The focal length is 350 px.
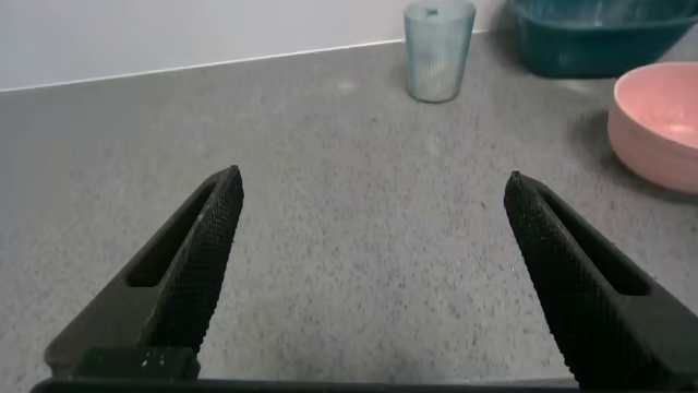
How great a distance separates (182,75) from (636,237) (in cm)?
68.1

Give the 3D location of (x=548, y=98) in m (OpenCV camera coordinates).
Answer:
(0.264, -0.123, 0.448)

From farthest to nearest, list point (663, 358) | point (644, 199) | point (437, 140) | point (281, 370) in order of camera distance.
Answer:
point (437, 140), point (644, 199), point (281, 370), point (663, 358)

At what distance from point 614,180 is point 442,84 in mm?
219

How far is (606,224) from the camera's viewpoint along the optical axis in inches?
12.15

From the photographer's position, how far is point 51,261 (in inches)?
13.89

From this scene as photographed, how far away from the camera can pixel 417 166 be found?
39.0 cm

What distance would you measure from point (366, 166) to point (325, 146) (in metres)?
0.065

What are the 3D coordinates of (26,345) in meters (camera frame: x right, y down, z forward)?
(-0.262, 0.125, 0.290)

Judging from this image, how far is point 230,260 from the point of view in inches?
12.93

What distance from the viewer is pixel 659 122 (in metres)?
0.357

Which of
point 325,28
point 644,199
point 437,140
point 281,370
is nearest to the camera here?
point 281,370

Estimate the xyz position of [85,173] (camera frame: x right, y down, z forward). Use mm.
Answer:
(-335, -29, 456)

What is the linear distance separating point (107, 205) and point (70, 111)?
0.982 ft

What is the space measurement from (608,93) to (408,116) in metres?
0.253

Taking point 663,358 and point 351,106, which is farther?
point 351,106

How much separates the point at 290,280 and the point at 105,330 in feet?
0.806

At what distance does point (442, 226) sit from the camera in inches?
12.90

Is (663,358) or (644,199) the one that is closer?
(663,358)

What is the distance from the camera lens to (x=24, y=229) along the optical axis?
391 mm

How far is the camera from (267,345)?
26.8 cm

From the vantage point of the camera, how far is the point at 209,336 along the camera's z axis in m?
0.278

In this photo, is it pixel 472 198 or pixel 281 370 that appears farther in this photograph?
pixel 472 198
